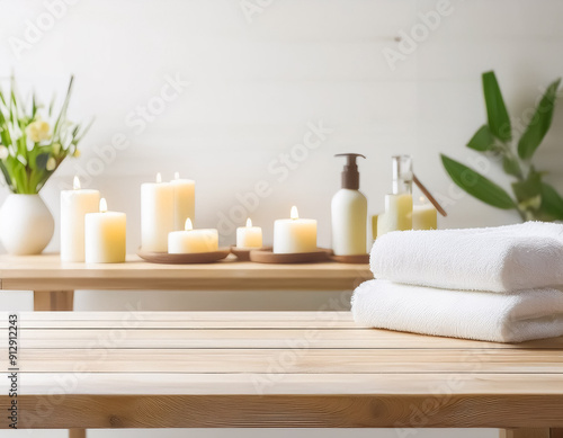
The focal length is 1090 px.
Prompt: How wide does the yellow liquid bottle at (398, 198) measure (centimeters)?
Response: Probably around 4.6 cm.

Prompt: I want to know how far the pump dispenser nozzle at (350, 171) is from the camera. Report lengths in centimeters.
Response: 191.6 cm, roughly.

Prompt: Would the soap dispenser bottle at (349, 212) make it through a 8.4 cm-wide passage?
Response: yes

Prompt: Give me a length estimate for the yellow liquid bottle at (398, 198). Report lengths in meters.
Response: That's around 0.131 m.

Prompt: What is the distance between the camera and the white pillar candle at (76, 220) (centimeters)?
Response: It's 195.4 cm away.

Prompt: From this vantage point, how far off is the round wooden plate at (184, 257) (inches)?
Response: Roughly 74.6 in from the viewpoint.

